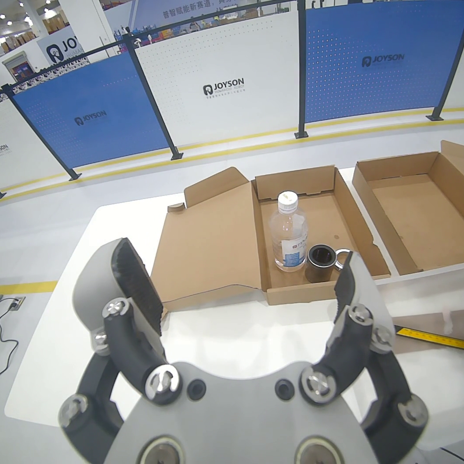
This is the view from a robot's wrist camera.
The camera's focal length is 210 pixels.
| the bottle width, estimated | 6.1 cm |
